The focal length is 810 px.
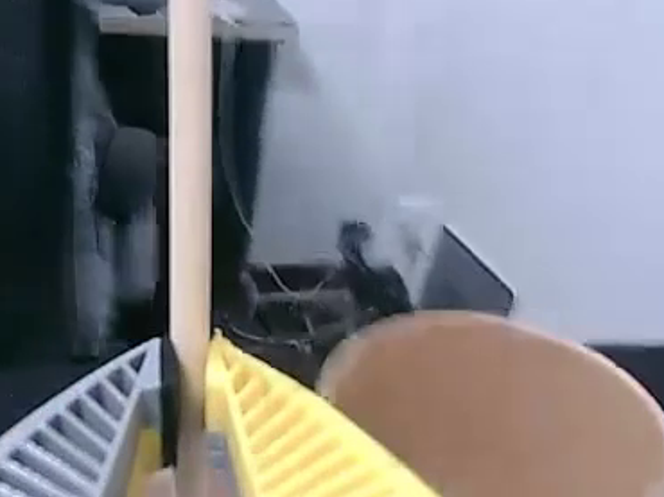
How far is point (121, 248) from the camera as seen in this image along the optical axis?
3.063 ft

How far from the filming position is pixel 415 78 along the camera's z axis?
5.021 feet

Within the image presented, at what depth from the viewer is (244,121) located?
1555 mm

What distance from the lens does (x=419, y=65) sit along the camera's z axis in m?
1.520

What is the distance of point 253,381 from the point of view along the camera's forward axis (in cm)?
12.0

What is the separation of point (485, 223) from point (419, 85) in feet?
1.075

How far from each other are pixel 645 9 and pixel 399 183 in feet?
2.208

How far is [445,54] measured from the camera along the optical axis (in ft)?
4.697

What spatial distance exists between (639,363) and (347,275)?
116.5 centimetres

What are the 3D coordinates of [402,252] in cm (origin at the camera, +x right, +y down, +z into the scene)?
(13.5, 0.6, 160.5)

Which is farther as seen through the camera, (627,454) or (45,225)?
(45,225)

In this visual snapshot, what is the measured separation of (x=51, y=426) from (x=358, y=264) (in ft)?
5.167

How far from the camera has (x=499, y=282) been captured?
1.309 metres

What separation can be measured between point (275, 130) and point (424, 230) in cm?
38.1

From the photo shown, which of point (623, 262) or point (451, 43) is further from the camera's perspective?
point (451, 43)

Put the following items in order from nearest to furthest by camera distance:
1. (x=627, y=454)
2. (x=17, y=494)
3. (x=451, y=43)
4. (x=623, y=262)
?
(x=17, y=494) < (x=627, y=454) < (x=623, y=262) < (x=451, y=43)

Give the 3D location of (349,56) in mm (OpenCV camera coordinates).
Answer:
(34, -378, 1609)

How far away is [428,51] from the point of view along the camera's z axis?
1.483 m

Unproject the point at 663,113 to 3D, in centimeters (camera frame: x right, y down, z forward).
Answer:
(37.4, -15.5, 98.7)

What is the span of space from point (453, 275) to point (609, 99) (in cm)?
45.8

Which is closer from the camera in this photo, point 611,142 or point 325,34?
point 611,142

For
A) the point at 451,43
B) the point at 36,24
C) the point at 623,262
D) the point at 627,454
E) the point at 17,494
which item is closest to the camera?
the point at 17,494

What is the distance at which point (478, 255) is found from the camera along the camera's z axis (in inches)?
53.85
